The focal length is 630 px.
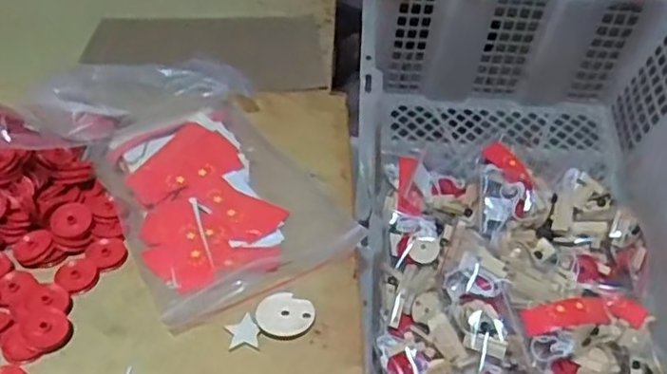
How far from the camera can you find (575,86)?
2.492 ft

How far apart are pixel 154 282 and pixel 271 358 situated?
0.351ft

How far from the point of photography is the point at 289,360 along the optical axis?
0.399 meters

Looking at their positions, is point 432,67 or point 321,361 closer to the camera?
point 321,361

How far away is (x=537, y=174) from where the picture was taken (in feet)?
2.414

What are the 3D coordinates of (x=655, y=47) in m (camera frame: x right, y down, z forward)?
(0.346, -0.150, 0.675)

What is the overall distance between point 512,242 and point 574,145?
0.548 ft

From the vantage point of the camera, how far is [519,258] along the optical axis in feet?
2.160

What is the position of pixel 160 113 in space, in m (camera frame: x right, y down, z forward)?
(-0.157, -0.067, 0.568)

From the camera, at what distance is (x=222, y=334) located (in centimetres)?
41.3

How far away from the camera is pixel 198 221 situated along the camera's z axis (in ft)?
1.610

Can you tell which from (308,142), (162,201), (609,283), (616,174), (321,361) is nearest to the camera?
(321,361)

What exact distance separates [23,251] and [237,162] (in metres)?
0.180

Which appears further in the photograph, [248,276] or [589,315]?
[589,315]

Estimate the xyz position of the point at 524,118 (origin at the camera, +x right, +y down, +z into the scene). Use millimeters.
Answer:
(237, -85, 777)

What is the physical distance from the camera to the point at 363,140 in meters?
0.571

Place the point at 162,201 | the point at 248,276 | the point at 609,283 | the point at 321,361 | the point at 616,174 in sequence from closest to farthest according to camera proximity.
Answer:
the point at 321,361 < the point at 248,276 < the point at 162,201 < the point at 609,283 < the point at 616,174

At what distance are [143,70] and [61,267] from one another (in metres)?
0.225

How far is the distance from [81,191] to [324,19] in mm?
410

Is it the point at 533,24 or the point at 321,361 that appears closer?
the point at 321,361

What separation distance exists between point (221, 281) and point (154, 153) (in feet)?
0.495

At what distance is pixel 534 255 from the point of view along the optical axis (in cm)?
67.9

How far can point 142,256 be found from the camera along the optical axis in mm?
465
